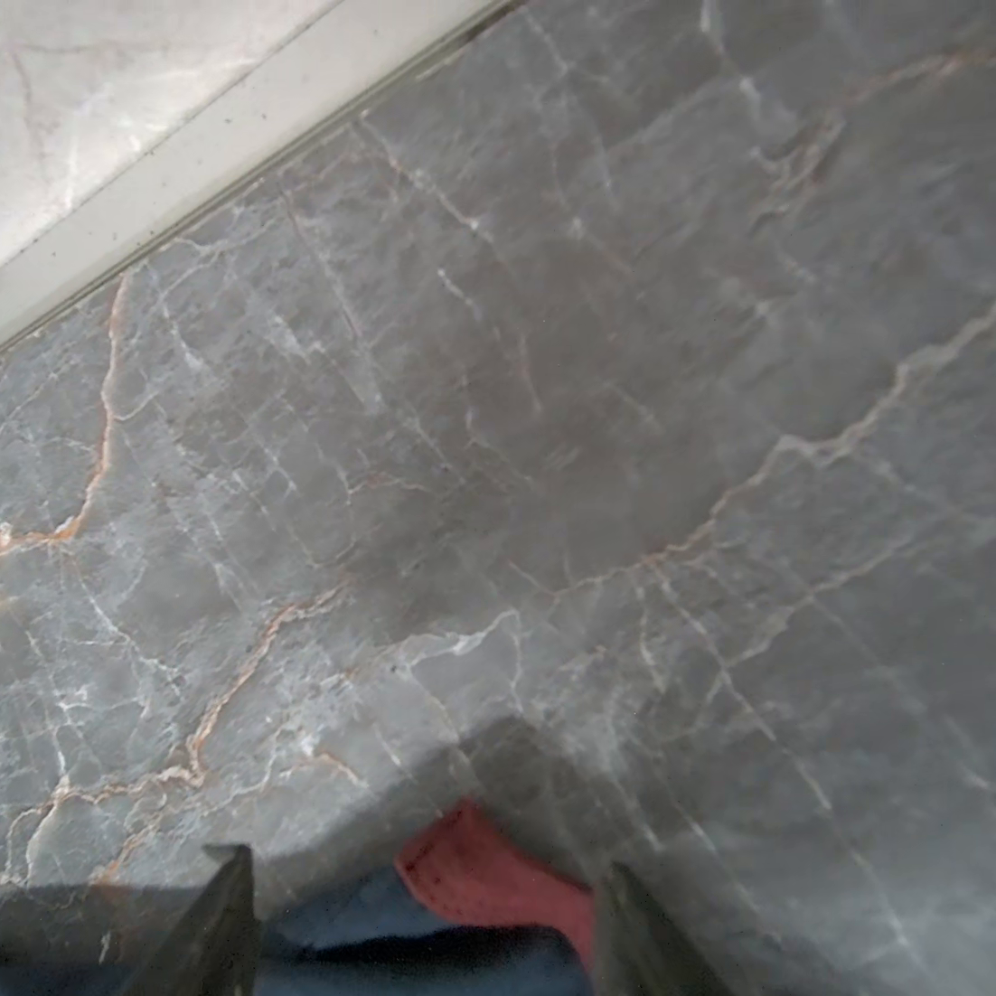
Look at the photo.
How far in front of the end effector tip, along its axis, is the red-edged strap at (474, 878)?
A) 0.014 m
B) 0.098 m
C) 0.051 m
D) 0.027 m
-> A
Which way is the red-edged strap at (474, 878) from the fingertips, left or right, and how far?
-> Right 0.010 m.
